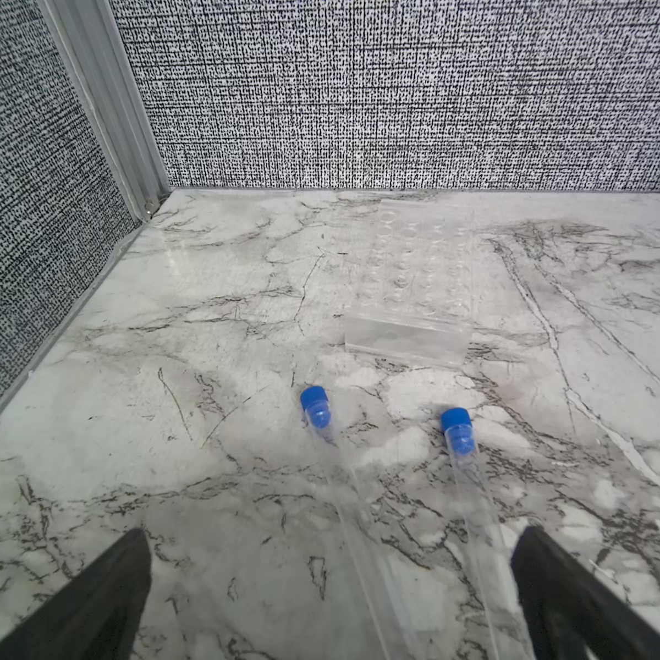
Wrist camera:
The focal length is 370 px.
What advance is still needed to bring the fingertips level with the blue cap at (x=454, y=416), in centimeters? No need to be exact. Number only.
10
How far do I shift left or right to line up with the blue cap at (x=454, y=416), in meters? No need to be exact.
0.07 to the right
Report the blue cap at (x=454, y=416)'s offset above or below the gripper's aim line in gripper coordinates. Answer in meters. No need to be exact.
0.04 down
